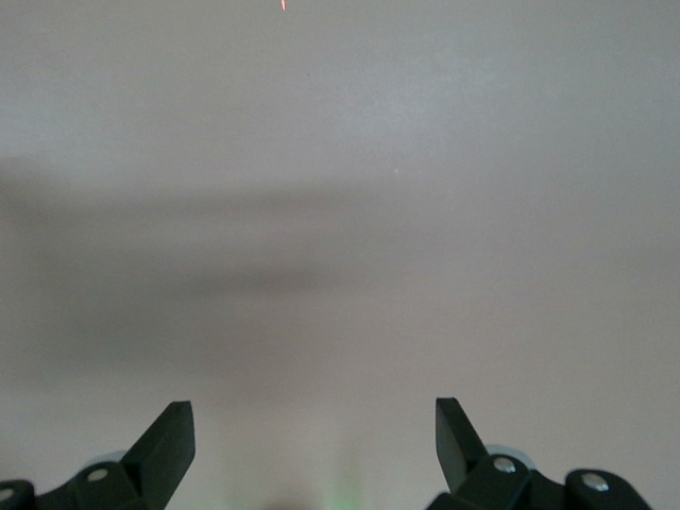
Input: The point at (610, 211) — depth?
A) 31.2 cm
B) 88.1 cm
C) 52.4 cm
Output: C
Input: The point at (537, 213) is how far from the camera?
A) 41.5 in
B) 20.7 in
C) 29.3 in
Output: B
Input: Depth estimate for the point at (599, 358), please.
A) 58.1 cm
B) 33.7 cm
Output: A
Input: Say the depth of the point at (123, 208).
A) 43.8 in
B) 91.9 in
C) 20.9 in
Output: C
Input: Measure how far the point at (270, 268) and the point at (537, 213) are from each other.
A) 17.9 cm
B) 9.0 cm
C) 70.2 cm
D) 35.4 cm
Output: D
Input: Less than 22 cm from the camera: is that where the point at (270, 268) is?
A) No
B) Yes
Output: A
